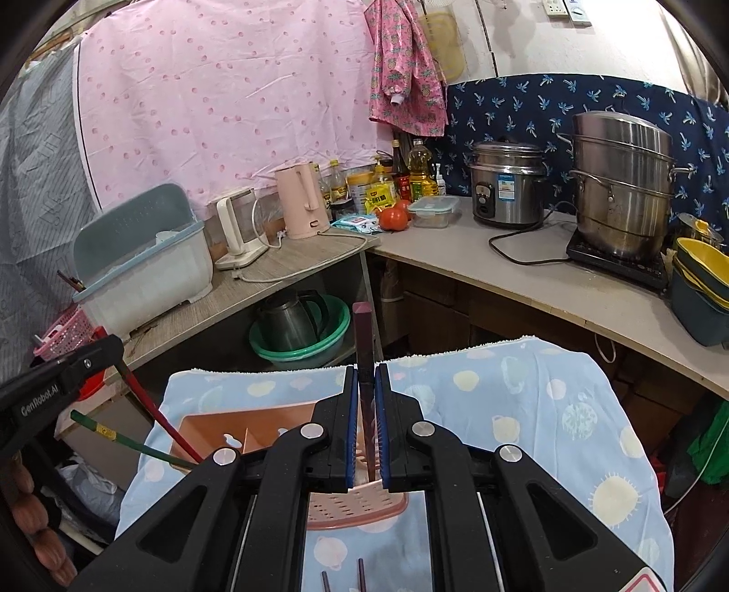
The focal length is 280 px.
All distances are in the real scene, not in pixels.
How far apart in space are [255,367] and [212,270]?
42.0 cm

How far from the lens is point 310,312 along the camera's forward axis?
872 mm

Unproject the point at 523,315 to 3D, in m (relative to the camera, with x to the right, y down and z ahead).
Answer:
(0.349, 0.021, 0.562)

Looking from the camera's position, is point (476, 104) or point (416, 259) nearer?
point (416, 259)

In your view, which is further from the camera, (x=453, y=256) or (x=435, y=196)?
(x=435, y=196)

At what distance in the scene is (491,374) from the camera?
34.2 centimetres

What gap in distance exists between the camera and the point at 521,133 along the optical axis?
764mm

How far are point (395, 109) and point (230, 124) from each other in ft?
2.07

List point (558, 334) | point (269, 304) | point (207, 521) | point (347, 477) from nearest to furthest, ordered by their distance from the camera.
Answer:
point (207, 521) → point (347, 477) → point (558, 334) → point (269, 304)

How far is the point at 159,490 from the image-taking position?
10.08 inches

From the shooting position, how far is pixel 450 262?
2.083 feet

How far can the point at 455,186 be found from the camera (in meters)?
1.17

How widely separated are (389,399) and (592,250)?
0.66m

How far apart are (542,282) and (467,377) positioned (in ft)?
1.01

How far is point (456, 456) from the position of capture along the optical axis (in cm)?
6.0

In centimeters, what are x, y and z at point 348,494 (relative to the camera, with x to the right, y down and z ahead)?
(-1.4, 14.7, 18.5)

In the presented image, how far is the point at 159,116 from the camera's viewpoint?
0.53 metres

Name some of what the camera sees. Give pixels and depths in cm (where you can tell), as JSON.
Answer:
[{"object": "caddy", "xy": [356, 506], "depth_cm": 20.4}, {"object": "cloth", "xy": [523, 410], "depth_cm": 29.0}, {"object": "green chopstick", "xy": [127, 439]}, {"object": "dark chopstick", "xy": [363, 337], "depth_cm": 11.0}, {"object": "red chopstick", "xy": [154, 410], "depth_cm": 12.9}]
